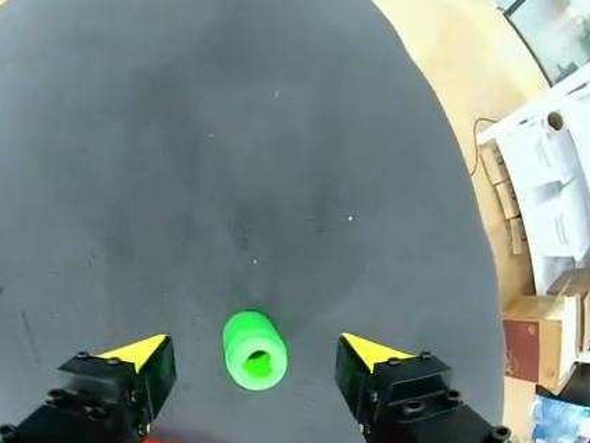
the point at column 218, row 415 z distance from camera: 5.2 in
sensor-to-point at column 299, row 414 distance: 5.5 in
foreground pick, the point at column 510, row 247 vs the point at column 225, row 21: the point at column 225, row 21
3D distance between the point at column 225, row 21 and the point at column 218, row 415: 10.2 in
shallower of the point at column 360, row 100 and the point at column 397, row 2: the point at column 360, row 100
